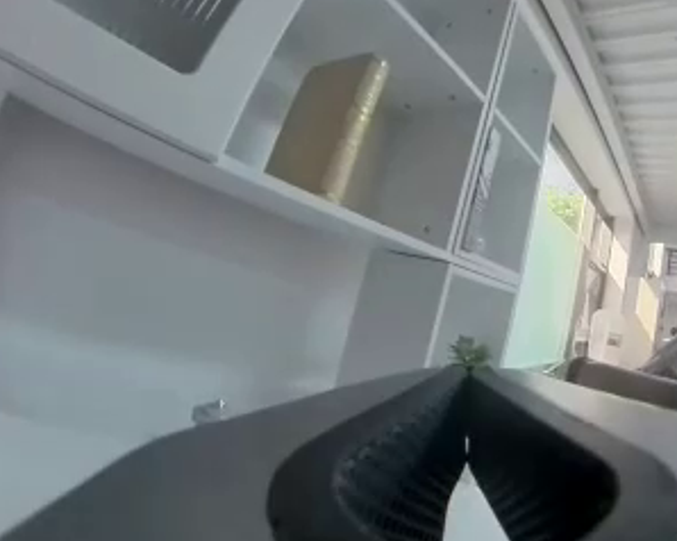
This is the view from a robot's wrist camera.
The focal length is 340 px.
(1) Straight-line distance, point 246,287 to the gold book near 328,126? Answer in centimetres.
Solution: 37.7 centimeters
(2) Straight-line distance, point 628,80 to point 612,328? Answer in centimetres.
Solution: 195.7 centimeters
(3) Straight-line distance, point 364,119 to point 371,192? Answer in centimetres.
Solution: 31.7 centimeters
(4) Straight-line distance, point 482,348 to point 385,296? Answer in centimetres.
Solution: 26.3 centimeters
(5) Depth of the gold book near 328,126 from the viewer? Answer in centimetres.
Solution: 45.6 centimeters
